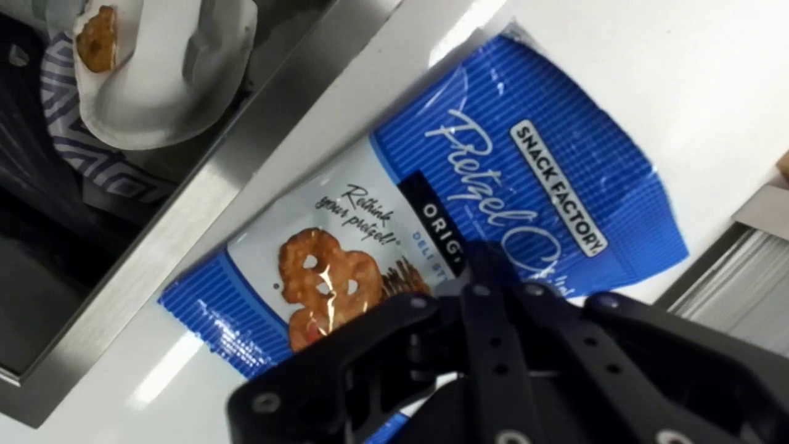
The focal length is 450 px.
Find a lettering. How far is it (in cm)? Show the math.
Location: (558, 188)
Endpoints: (516, 124), (599, 253)
Size in pixels = √((599 - 516)² + (253 - 124)²) = 153 px
True size ≈ 5.6 cm
Distance from the camera = focal length × true size / size in pixels = 450 × 5.6 / 153 = 16.5 cm
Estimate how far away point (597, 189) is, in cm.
15.9
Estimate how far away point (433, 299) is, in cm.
12.3
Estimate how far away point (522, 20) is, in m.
0.177
